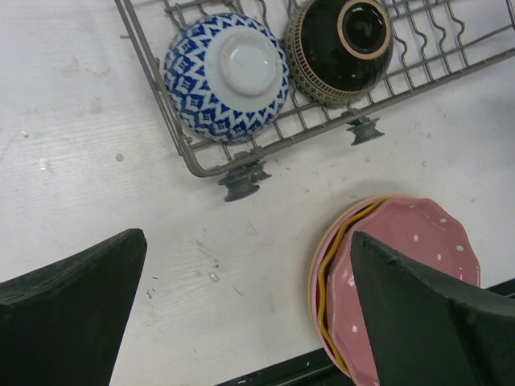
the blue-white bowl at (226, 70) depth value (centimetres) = 27.2
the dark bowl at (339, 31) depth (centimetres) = 29.8
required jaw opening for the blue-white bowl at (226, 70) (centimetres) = 10.6
